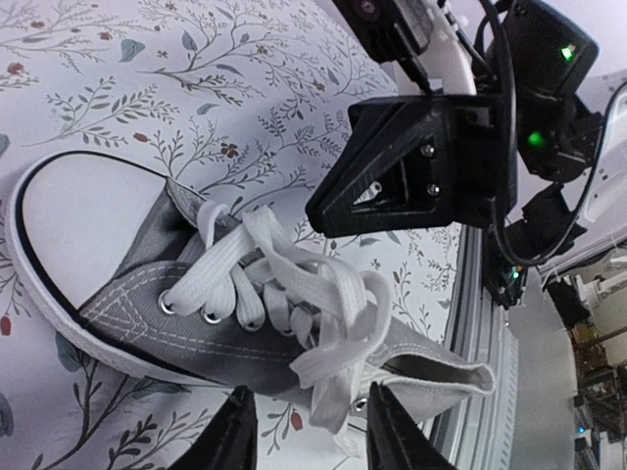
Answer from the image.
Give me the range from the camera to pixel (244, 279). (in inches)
4.5 inches
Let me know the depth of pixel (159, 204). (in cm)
12.0 centimeters
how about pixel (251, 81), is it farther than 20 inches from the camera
no
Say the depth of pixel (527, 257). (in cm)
40.1 centimeters
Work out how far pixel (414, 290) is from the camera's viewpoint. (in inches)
11.1 inches
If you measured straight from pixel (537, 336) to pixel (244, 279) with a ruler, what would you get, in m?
0.570 meters
